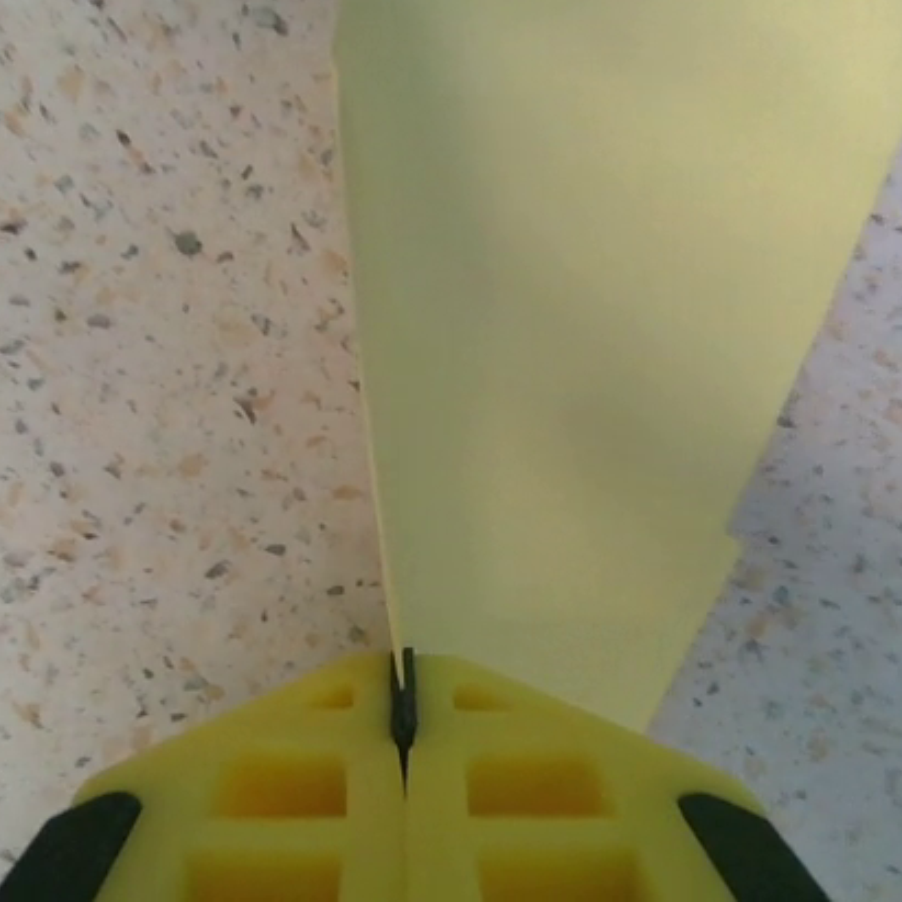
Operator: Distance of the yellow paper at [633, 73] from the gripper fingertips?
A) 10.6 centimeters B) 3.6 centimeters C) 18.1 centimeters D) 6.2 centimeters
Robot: A
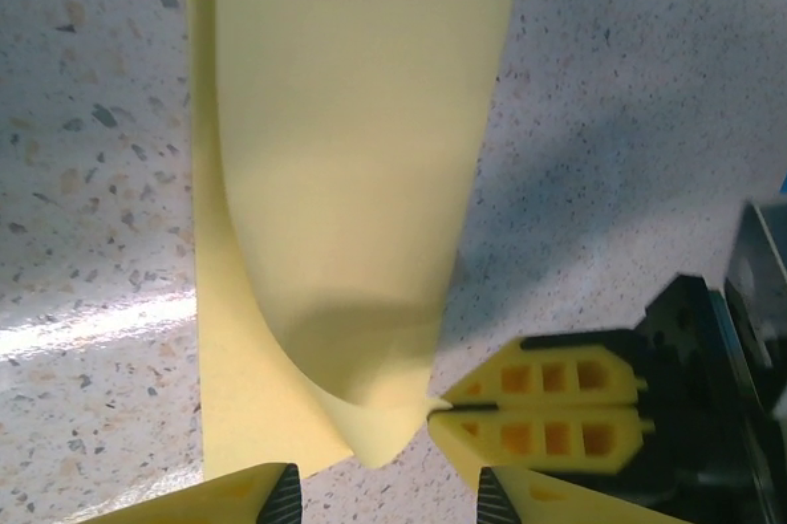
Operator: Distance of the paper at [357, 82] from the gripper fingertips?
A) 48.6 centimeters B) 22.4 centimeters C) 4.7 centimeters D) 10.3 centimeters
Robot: D
